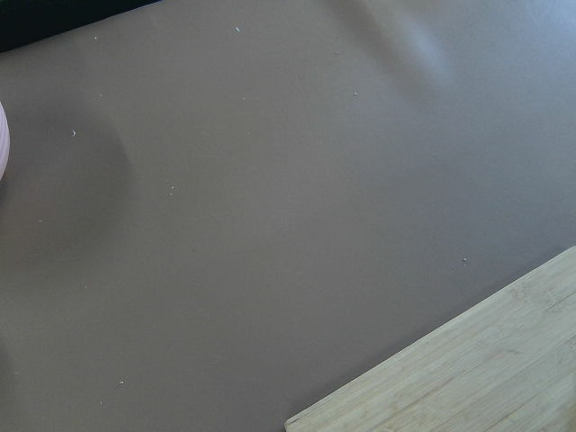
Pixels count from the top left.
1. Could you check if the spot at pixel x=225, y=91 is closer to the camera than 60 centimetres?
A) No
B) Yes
B
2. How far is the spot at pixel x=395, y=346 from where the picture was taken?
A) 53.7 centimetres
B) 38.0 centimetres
B
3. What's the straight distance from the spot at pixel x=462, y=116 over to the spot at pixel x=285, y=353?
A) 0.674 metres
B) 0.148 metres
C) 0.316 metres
C
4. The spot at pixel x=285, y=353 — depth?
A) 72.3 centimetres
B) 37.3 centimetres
B
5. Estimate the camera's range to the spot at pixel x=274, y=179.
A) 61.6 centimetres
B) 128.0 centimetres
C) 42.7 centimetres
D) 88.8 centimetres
C
